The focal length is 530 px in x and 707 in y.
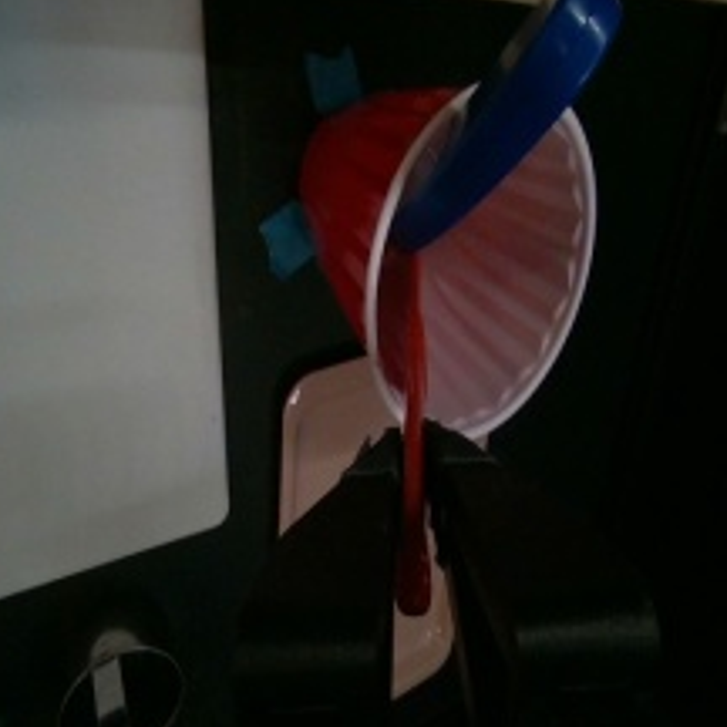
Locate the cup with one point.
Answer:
(493,247)

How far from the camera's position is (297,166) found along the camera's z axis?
0.835 feet

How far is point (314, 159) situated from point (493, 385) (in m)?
0.109

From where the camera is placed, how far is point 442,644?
435mm

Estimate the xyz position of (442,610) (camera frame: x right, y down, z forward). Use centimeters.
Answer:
(6.5, 15.2, 42.2)

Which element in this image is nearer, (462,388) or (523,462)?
(462,388)

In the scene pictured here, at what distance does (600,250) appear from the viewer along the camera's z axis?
382 mm

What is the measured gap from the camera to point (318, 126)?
0.830 ft

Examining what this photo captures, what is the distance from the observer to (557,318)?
0.223 m

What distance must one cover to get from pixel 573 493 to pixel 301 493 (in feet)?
0.918

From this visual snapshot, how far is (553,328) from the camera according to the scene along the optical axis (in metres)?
0.223

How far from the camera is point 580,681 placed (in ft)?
0.190

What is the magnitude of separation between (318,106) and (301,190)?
30 millimetres

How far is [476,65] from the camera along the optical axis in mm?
284

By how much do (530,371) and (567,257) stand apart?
0.129ft

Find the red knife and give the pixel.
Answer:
(415, 499)

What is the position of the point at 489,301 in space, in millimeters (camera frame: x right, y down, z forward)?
(59, -22, 245)
